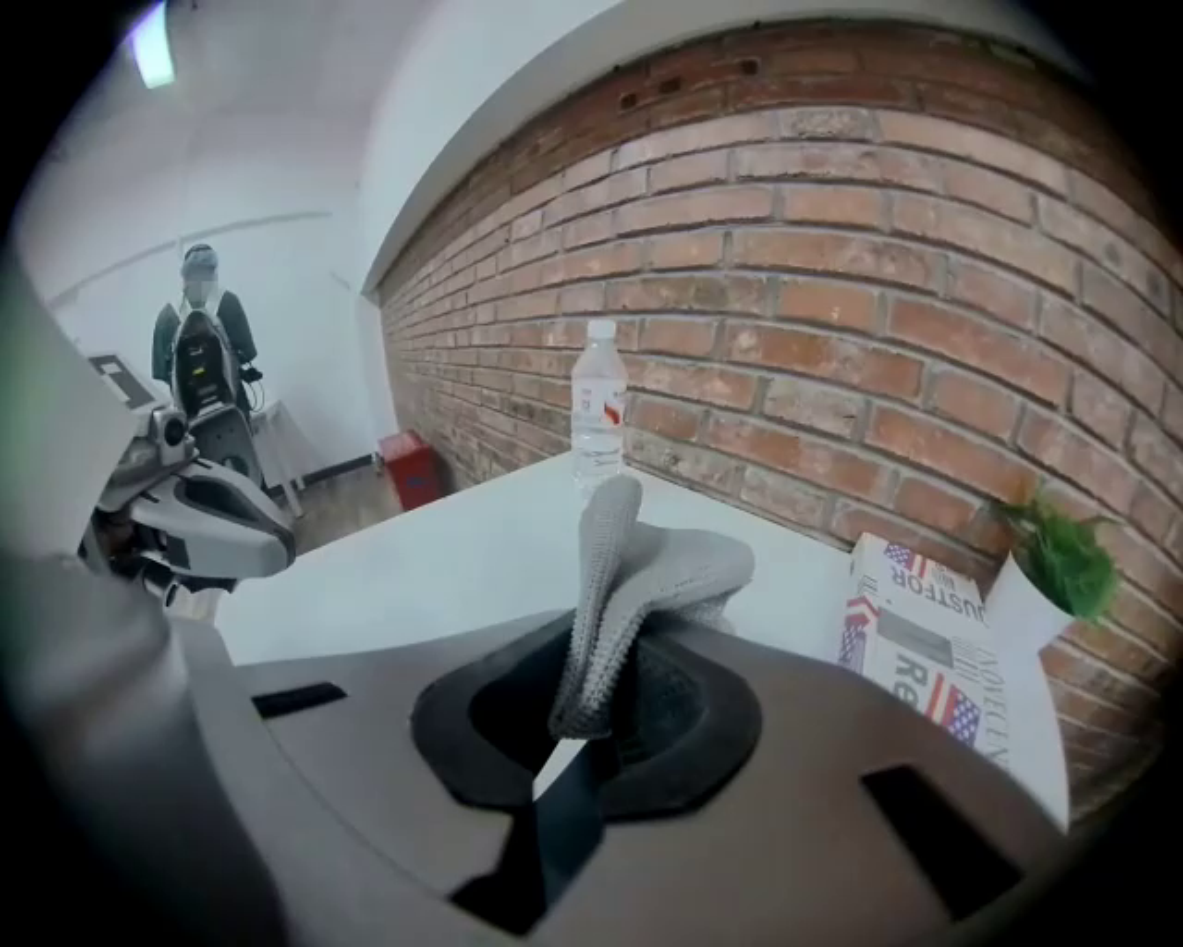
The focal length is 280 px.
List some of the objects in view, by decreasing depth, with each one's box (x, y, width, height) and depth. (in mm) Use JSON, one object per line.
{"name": "red box", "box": [379, 431, 63, 79], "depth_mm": 1091}
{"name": "clear plastic bottle", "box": [571, 318, 56, 178], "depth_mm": 305}

